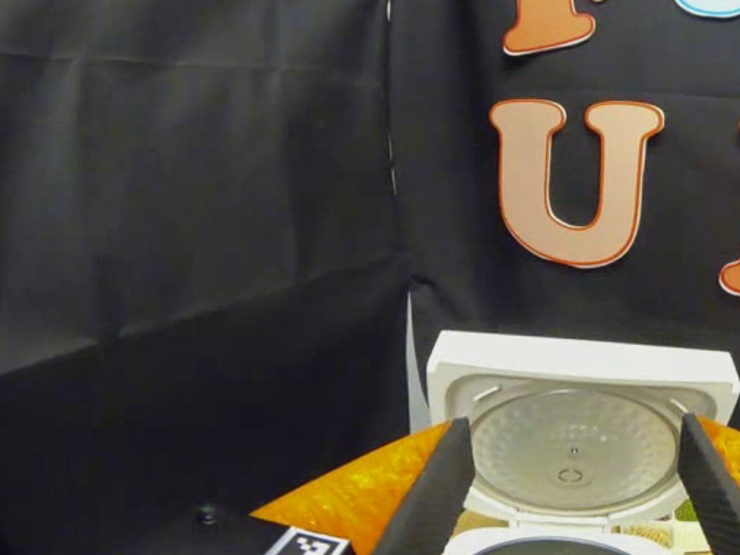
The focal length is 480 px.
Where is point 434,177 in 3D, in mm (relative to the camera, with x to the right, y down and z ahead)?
(133, -244, 984)

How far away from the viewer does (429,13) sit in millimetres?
903

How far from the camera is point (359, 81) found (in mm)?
920

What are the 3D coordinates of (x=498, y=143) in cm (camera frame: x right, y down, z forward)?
(23.9, -29.6, 84.8)

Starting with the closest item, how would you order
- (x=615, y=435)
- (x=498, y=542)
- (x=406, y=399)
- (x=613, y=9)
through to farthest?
1. (x=615, y=435)
2. (x=498, y=542)
3. (x=613, y=9)
4. (x=406, y=399)

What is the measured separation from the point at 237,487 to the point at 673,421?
0.760 metres

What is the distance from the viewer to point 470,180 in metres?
0.938

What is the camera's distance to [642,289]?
0.643 metres

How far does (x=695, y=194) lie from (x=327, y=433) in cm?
84.8

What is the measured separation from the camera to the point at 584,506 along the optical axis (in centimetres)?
38.7

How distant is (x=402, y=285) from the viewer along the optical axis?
41.69 inches

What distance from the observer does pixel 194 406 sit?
0.700 metres

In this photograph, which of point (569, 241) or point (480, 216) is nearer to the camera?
point (569, 241)

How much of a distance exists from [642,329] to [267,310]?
624 mm

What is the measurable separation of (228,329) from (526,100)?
0.685 meters

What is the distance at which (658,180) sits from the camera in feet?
1.908

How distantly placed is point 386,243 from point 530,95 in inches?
18.05

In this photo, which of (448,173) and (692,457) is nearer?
(692,457)

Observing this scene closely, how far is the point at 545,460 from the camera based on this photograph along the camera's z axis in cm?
37.7

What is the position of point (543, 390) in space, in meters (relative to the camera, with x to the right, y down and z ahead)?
(0.128, 0.102, 0.335)

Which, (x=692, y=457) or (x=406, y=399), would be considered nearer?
(x=692, y=457)

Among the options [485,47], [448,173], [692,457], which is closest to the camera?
[692,457]

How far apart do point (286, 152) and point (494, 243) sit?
0.458 metres
